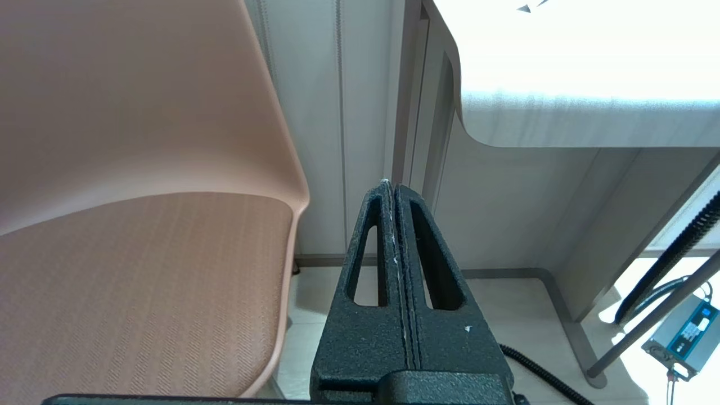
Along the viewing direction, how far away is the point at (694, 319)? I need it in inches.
33.8 inches from the camera.
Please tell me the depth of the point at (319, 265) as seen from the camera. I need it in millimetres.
Estimated at 1050 millimetres.
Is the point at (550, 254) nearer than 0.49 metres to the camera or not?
nope
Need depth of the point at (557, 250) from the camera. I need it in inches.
Close to 35.0 inches.
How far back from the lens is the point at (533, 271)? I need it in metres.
0.951 metres from the camera.
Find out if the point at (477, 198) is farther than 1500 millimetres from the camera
nope
